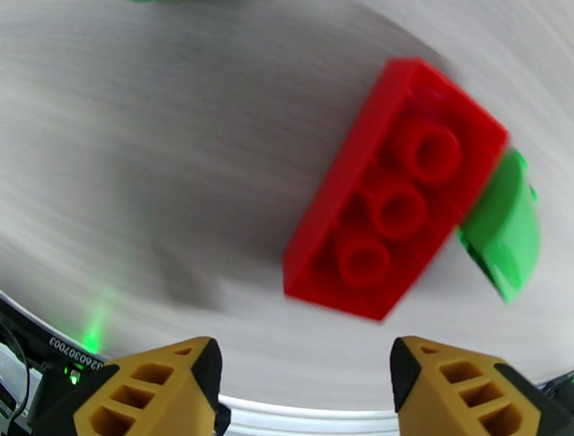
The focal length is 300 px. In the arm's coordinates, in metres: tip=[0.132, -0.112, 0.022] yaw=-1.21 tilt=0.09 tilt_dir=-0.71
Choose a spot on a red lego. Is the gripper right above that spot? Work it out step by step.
Red lego: pixel (415, 162)
Going straight down, the gripper lands at: (298, 317)
Gap right in the image ≈ 0.023 m
Gap up in the image ≈ 0.065 m
Image right, in the arm's axes = (cos(yaw), sin(yaw)) = (cos(-1.21), sin(-1.21)) = (0.353, -0.936)
Image up, in the arm's axes = (-sin(yaw), cos(yaw)) = (0.936, 0.353)
Move = gap right * image right + gap up * image up = 0.023 * (0.353, -0.936) + 0.065 * (0.936, 0.353) = (0.069, 0.001) m
New position = tip + move = (0.132, -0.112) + (0.069, 0.001) = (0.201, -0.111) m
Distance to move = sqrt(0.069^2 + 0.001^2) = 0.069 m
Lined up (within 0.02 m)? 0.069 >= 0.02, so no
